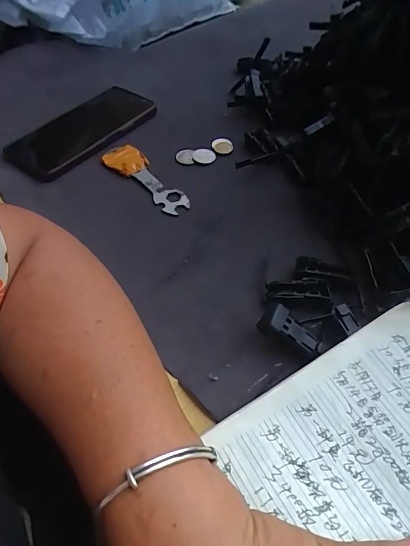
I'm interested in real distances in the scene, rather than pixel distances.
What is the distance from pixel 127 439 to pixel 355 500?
0.132m

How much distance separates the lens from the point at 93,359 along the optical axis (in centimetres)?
21.1

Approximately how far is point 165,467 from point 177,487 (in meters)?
0.010

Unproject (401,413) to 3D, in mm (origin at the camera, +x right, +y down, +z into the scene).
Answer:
(118, 85, 234)

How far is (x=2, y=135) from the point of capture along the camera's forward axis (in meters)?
0.421

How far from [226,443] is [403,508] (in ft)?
0.331

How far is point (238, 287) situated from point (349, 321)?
87 millimetres

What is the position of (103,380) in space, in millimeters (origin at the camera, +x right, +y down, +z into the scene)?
(-53, 57, 205)

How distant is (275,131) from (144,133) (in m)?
0.148

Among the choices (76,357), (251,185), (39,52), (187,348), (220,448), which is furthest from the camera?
(39,52)

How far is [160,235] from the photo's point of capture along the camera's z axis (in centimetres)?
34.7

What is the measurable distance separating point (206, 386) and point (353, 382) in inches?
3.71

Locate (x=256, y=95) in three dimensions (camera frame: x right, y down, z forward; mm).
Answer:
(58, -202, 443)

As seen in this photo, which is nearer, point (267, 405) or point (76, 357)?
point (76, 357)

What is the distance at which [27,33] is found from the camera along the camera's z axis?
52.0 cm

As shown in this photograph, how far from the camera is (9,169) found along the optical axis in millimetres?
409

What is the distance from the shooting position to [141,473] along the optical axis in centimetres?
17.8

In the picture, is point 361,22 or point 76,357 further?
point 361,22

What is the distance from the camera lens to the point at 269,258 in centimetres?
32.7

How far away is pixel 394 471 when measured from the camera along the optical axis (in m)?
0.221

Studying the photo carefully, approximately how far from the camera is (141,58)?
1.744ft

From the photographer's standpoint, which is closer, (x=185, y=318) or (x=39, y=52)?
(x=185, y=318)

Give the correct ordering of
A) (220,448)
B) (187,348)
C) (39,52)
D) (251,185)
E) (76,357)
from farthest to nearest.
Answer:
(39,52)
(251,185)
(187,348)
(220,448)
(76,357)
